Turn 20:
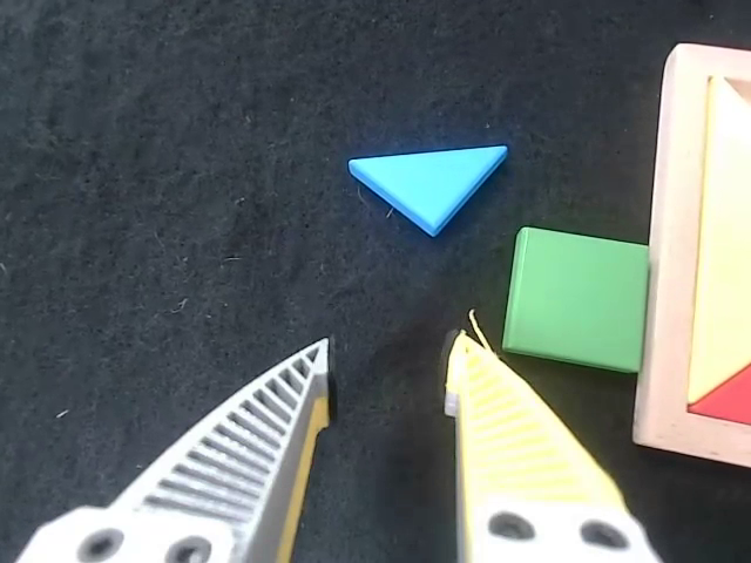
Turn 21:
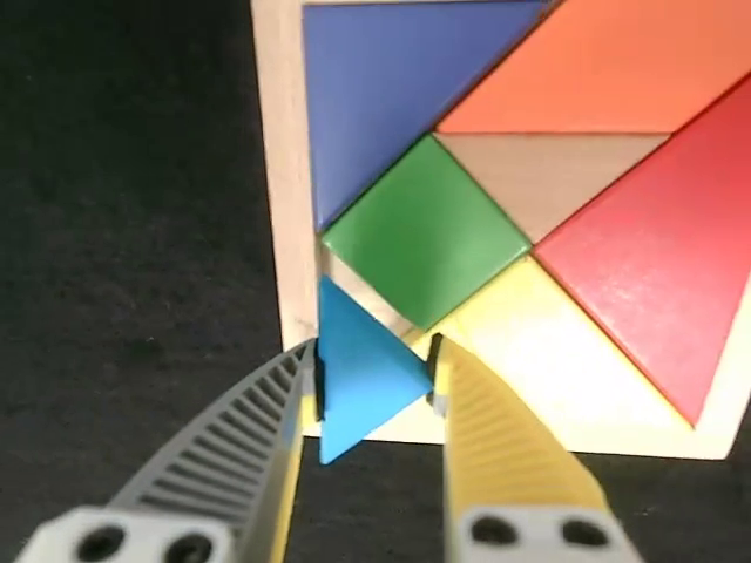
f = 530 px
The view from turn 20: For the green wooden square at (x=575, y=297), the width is 35 millimetres.
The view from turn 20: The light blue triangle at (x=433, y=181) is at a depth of 159 millimetres.
